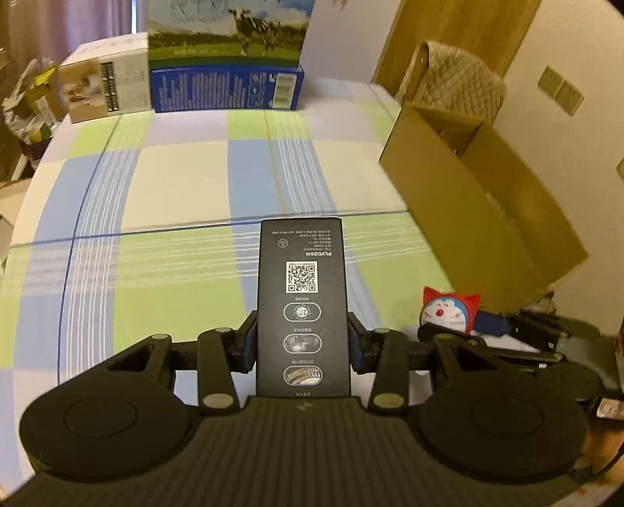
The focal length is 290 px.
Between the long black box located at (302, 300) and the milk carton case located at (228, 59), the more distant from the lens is the milk carton case.
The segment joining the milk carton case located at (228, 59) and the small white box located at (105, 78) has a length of 23.1 centimeters.
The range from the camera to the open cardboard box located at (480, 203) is 29.9 centimeters.
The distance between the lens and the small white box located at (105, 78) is 36.5 centimeters.
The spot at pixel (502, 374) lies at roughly 6.1 centimeters from the camera.
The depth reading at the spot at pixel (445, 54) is 60.1 centimeters.
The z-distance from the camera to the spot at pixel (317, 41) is 102.2 centimeters.
